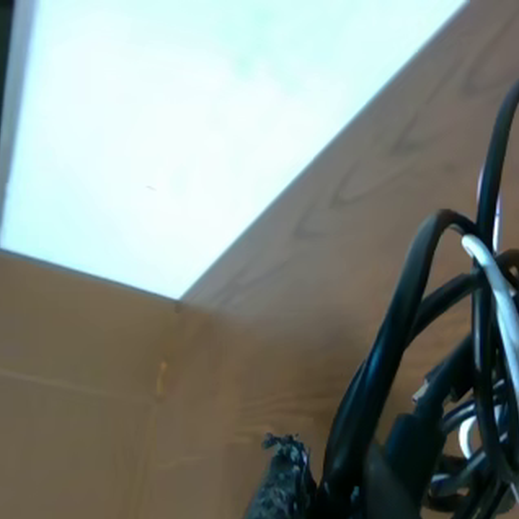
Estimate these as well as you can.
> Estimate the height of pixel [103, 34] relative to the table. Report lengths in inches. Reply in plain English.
Its height is 11.1 in.
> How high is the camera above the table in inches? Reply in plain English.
It's 10.3 in up.
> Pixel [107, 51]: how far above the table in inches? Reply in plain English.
Its height is 10.8 in.
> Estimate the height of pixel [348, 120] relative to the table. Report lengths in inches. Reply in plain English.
It's 0.0 in up.
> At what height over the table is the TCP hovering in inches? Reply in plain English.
I'd estimate 8.3 in.
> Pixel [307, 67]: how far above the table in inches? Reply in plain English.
Its height is 3.1 in.
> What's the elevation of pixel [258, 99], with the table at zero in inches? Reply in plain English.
It's 4.1 in up.
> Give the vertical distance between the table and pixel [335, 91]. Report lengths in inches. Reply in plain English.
Its height is 1.4 in.
